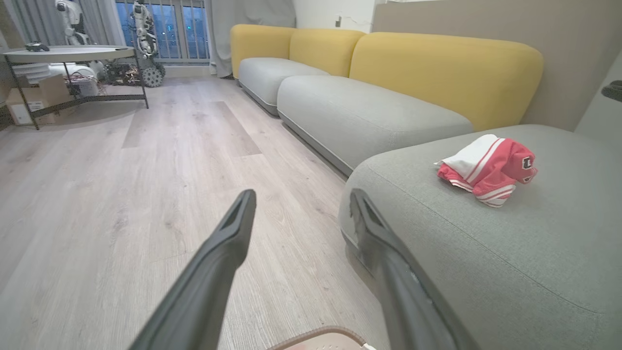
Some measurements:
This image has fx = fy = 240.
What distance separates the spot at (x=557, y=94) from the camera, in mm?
1030
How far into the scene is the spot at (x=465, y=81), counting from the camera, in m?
1.132
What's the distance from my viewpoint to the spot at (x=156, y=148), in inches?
52.7
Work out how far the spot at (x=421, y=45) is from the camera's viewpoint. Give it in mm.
1330
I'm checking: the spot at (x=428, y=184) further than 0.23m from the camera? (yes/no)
Yes
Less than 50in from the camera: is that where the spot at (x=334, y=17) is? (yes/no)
No
